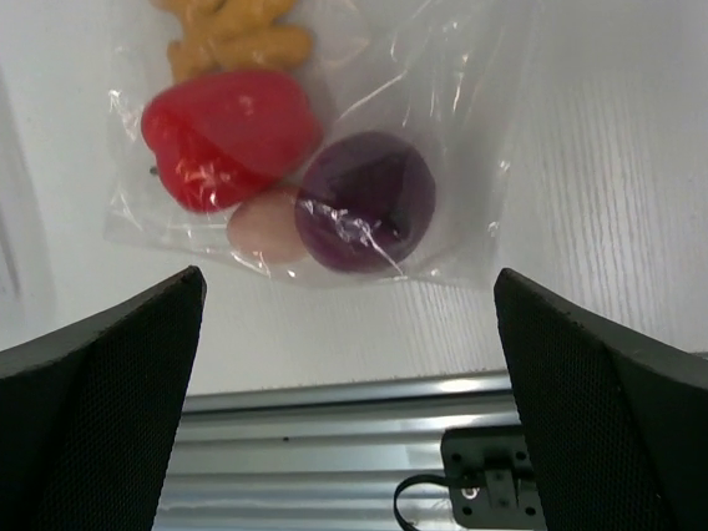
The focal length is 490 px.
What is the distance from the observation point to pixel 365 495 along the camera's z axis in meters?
0.36

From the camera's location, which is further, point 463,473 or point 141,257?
point 141,257

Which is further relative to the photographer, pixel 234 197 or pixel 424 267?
pixel 424 267

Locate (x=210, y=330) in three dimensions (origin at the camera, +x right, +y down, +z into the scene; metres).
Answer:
(-0.109, 0.049, 0.367)

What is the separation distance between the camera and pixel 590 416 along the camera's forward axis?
3.77 inches

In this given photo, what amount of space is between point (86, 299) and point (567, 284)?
0.36 metres

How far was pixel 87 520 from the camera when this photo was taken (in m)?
0.09

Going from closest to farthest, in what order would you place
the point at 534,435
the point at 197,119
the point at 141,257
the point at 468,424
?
the point at 534,435 < the point at 197,119 < the point at 468,424 < the point at 141,257

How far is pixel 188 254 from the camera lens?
14.05 inches

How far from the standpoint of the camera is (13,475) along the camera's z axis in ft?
0.23

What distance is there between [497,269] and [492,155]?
70 millimetres

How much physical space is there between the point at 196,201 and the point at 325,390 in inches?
6.52

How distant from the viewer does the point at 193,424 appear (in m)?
0.39

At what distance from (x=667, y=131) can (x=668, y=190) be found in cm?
3.2

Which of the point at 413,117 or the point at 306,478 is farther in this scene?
the point at 306,478

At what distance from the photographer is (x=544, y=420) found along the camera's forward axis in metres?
0.12

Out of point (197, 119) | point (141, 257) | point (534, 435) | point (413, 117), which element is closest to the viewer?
point (534, 435)

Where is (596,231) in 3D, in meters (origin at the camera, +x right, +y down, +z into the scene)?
(0.140, -0.020, 0.282)

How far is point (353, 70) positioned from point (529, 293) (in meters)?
0.21

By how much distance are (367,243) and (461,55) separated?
128 millimetres

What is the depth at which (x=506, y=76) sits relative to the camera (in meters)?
0.28

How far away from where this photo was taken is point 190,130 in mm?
262

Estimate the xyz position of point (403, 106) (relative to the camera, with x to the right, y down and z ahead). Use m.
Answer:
(0.030, -0.096, 0.293)
